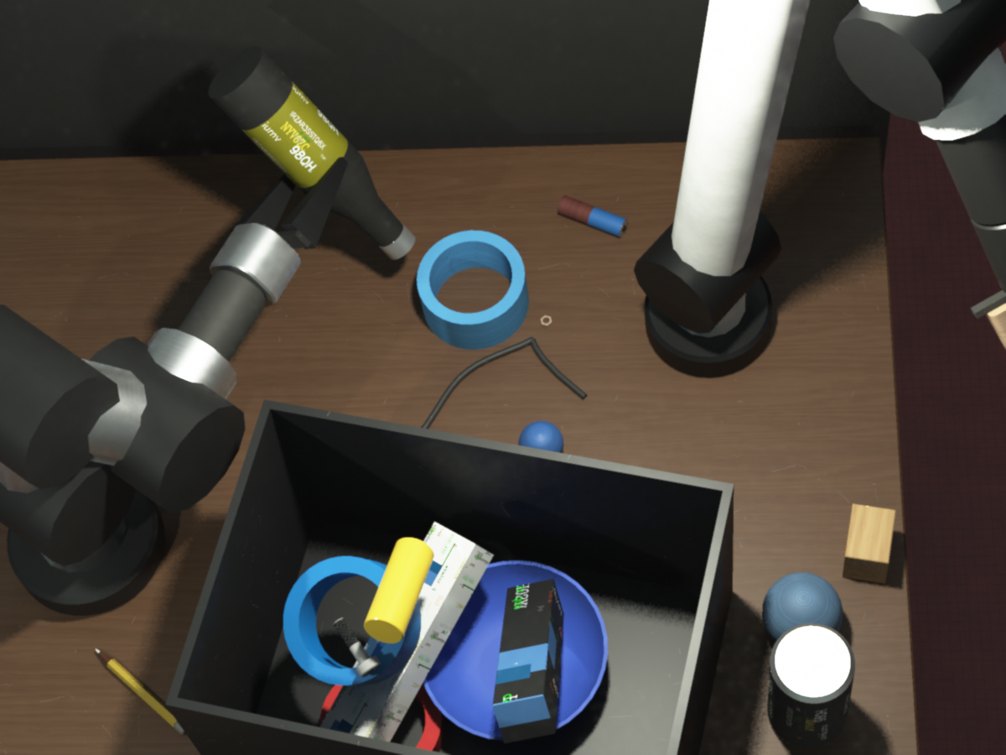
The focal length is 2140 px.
The bolt located at (357, 649) has a depth from the camera of 5.5 feet.
Along the camera's viewing axis, point (924, 481) is 8.5 feet out.
The camera is separated from the battery located at (592, 216) by 6.5 feet.
Measured from the camera, the closer of point (231, 616) and point (937, 741) is point (231, 616).
Measured in 3D, the distance from the battery located at (592, 216) to the bolt located at (357, 649) is 1.7 feet.
